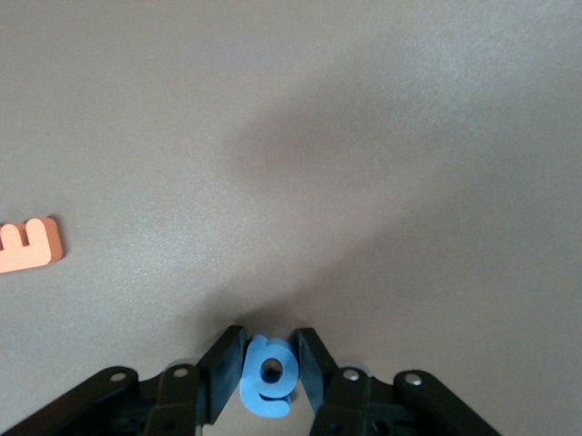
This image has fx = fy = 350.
Depth of the spot at 427,106 from the viewer? I need it in meters.
Answer: about 0.145 meters
Guess how far the spot at 417,348 is from the lens. I need it in meters.
Answer: about 0.154 meters
Measure how far the spot at 417,348 and the spot at 321,78 are from each other. I need it in meters.
Answer: about 0.123 meters
